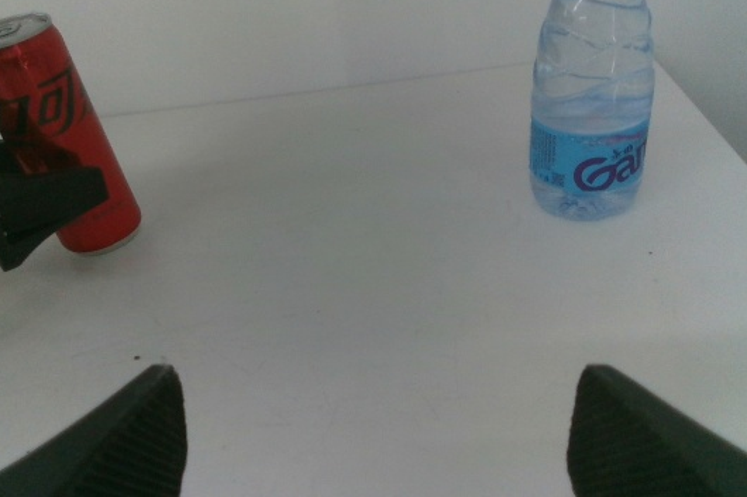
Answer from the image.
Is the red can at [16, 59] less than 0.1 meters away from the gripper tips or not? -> No
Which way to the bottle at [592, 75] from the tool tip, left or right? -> Easy: right.
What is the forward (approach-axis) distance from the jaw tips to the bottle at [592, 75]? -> 0.245 meters from the fingertips.
